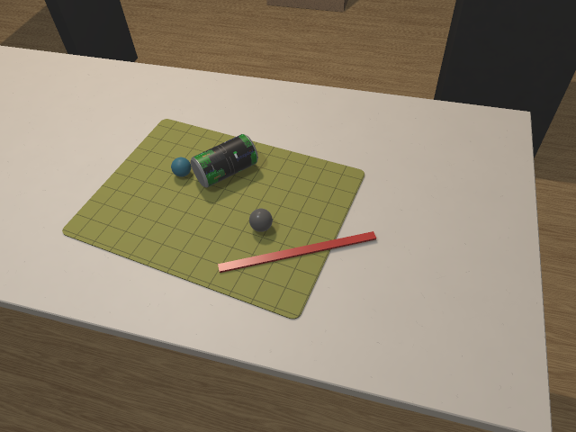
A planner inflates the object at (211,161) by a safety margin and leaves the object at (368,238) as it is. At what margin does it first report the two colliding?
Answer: 7.0 inches.
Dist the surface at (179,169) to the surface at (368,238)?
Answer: 15.6 inches.
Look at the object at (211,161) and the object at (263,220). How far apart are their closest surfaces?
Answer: 4.4 inches.
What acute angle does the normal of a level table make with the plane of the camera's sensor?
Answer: 50 degrees.
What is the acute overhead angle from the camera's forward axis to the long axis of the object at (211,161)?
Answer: 59 degrees.
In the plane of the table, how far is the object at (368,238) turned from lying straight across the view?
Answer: 13 degrees.
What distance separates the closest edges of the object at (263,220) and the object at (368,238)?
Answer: 1.8 inches.
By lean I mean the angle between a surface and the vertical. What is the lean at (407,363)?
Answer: 90 degrees.
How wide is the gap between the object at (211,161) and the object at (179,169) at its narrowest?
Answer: 0.3 inches.
